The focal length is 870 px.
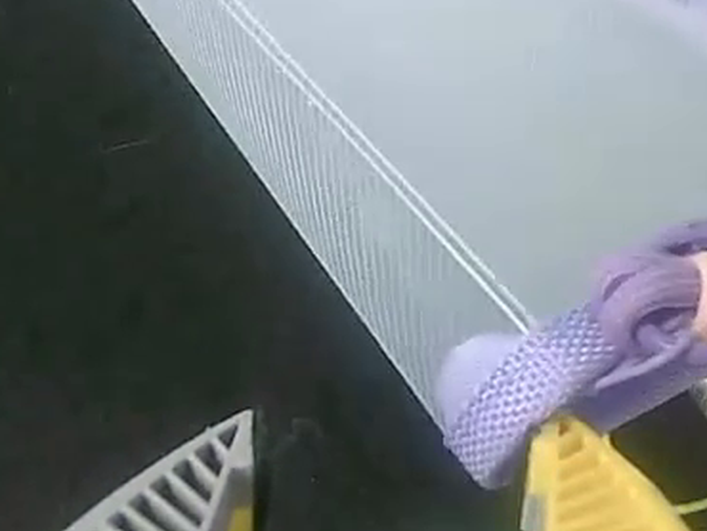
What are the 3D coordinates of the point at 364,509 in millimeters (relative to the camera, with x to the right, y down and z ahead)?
(2, 55, 195)

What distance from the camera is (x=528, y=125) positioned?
235mm

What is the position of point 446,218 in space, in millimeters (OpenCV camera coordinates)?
(24, -12, 226)

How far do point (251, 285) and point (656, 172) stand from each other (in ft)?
0.352

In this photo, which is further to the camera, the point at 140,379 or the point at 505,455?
the point at 140,379

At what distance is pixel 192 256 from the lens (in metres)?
0.241

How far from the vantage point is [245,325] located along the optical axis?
0.742ft

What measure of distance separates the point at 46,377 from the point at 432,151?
0.121m

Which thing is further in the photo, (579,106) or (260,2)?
(260,2)

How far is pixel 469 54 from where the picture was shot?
0.253 metres

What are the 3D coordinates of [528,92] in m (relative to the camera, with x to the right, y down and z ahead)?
(0.048, -0.047, 0.241)

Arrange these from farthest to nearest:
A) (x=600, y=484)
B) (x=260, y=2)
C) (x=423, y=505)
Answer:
(x=260, y=2) → (x=423, y=505) → (x=600, y=484)

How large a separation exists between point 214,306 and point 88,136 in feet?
0.265

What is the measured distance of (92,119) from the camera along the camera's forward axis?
0.277 m

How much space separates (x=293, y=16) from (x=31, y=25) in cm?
9.8

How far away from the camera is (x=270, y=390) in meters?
0.215

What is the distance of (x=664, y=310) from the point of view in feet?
0.380

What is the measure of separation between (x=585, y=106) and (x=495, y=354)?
129 mm

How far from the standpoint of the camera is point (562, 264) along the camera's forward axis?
0.691 ft

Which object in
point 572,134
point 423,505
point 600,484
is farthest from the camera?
point 572,134

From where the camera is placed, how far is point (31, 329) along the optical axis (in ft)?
0.797

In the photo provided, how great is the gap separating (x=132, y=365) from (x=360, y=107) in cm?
9.7
